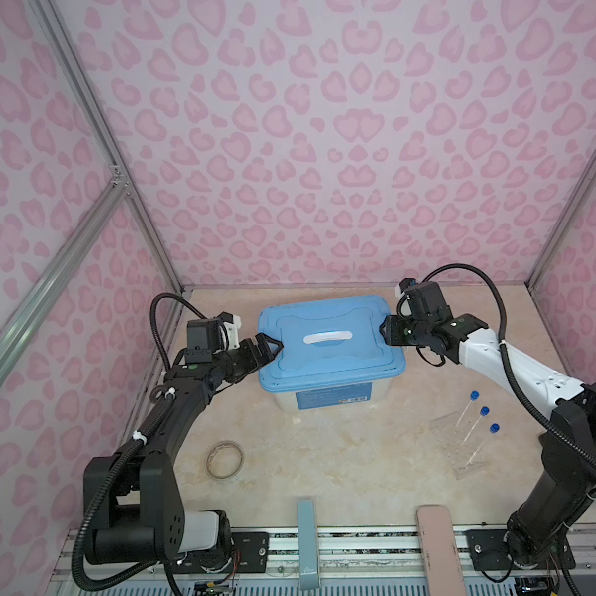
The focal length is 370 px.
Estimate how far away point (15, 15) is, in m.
0.663
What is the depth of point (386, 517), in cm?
79.9
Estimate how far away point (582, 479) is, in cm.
46.6
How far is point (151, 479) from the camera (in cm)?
42.4
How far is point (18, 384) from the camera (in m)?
0.673
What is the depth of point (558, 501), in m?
0.553
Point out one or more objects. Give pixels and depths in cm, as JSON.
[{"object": "white plastic bin", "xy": [371, 392], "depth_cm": 91.1}, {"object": "aluminium mounting rail", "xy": [352, 562], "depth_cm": 74.0}, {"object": "pink clamp bar", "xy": [444, 574], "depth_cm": 69.8}, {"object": "clear tape roll", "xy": [225, 441], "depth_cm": 89.3}]
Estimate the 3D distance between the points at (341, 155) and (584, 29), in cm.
54.9
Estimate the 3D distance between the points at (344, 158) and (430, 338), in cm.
54.9
